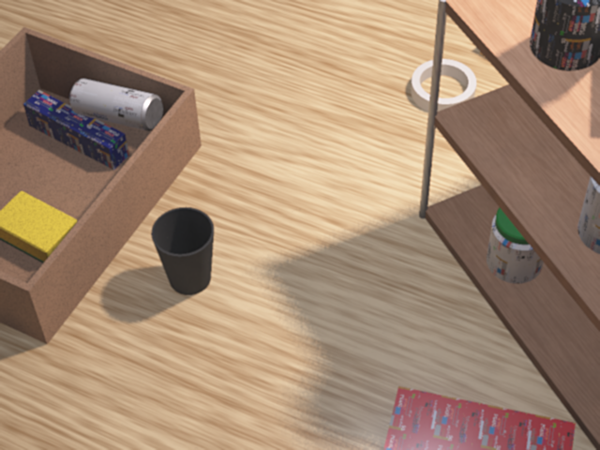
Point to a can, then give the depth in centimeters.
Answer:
(116,104), 167.3 centimeters

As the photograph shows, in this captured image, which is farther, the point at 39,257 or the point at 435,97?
the point at 39,257

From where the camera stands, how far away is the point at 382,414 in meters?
1.47

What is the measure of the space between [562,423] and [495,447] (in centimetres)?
9.1

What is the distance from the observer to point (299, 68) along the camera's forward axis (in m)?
1.87

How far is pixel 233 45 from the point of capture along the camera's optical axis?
1906 millimetres

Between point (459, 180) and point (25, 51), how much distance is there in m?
0.68

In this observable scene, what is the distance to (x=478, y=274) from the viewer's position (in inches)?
62.31

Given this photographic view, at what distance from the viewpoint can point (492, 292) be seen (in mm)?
1563

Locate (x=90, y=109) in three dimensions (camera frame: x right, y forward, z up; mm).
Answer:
(-304, 1697, 168)

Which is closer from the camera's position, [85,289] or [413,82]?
[85,289]

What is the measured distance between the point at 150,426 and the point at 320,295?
0.958ft

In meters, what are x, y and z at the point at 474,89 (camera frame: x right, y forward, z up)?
(0.269, 1.796, 0.208)

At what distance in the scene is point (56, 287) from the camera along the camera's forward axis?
151.4 cm

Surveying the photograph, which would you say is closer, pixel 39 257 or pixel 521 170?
pixel 521 170

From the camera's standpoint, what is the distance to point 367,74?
6.092ft

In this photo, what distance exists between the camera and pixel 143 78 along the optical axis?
169.7cm

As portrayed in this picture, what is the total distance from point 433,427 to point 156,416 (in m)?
0.35
